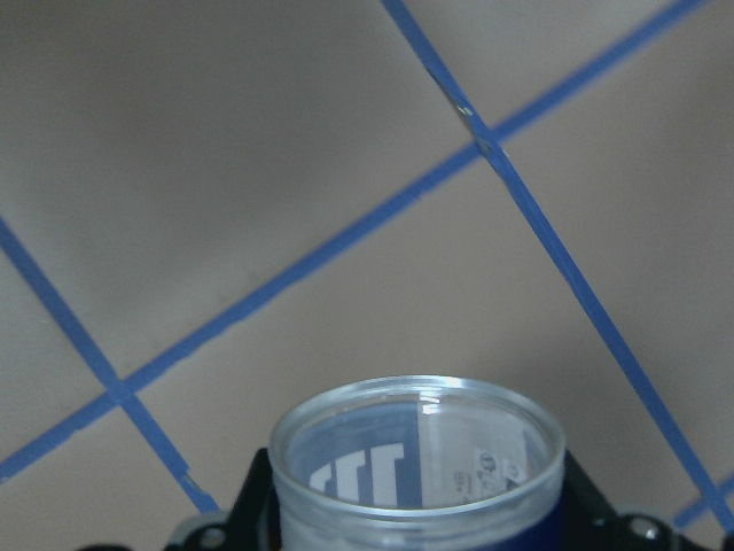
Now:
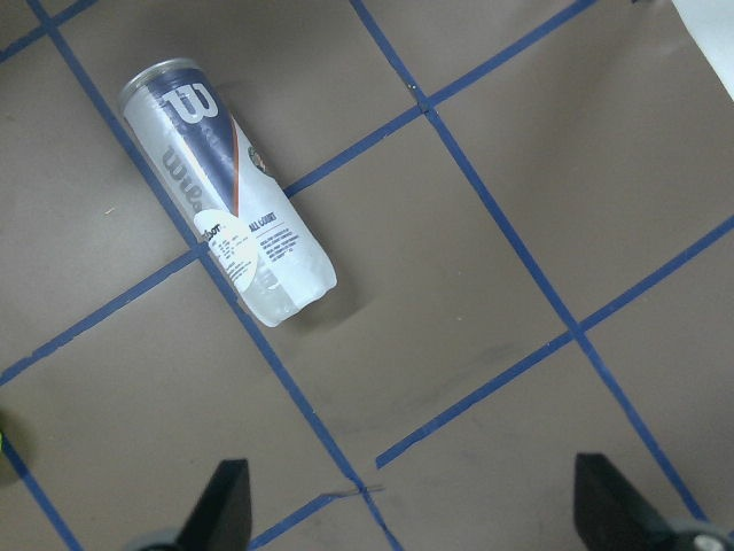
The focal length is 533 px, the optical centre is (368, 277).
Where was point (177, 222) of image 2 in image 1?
[80, 344]
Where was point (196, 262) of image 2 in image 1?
[116, 409]
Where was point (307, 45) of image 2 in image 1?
[292, 42]
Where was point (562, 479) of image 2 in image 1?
out of view
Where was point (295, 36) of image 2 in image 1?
[271, 26]
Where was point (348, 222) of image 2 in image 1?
[364, 335]
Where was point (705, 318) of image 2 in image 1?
out of view
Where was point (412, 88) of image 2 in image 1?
[466, 115]
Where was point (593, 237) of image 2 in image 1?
out of view
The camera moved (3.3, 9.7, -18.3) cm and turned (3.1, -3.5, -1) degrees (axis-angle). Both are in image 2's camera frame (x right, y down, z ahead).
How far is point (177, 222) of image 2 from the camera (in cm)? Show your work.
Same point in image 1: (80, 344)
Lens distortion: small
Corrected for the turn = (80, 344) rotated by (-3.1, 3.5, 1) degrees = (117, 366)
Disparity in y = 366 - 222 = 144 px
Pixels from centre = 366 - 277 = 89 px
Depth = (focal length * move down - pixels from centre * move ahead) / disparity = (533 * 9.7 - 89 * (-18.3)) / 144 = (5170.1 - (-1628.7)) / 144 = 6798.8 / 144 = 47.2 cm
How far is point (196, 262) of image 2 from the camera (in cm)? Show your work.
Same point in image 1: (116, 409)
Lens distortion: small
Corrected for the turn = (116, 409) rotated by (-3.1, 3.5, 1) degrees = (149, 432)
Disparity in y = 432 - 262 = 170 px
Pixels from centre = 432 - 277 = 155 px
Depth = (focal length * move down - pixels from centre * move ahead) / disparity = (533 * 9.7 - 155 * (-18.3)) / 170 = (5170.1 - (-2836.5)) / 170 = 8006.6 / 170 = 47.1 cm
